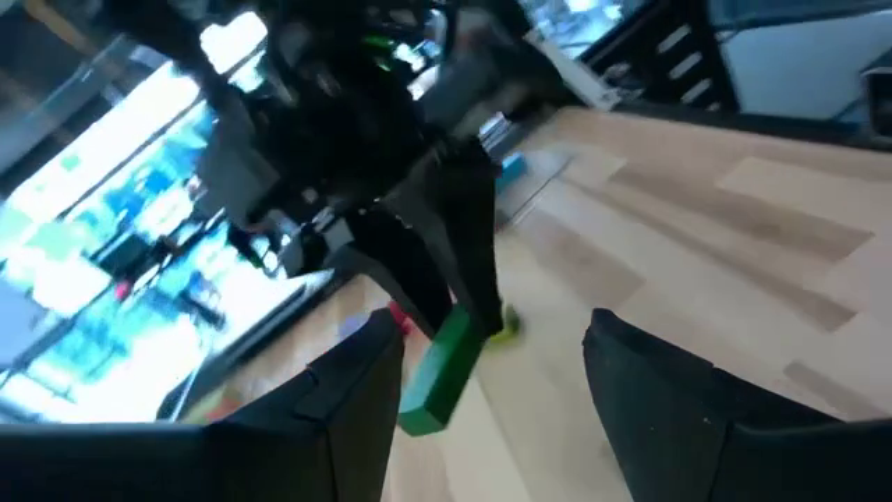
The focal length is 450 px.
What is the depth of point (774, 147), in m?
0.312
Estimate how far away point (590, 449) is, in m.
0.236
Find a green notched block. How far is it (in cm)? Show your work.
Position in the image: (435, 388)
Edge pixels: (412, 436), (467, 317)
Size in the image = √((467 − 412)² + (436 − 317)²) = 131 px
Physical size ≈ 5.5 cm
Depth = focal length × physical size ÷ size in the image = 450 × 5.5 ÷ 131 = 18.9 cm
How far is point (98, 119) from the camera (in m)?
3.472
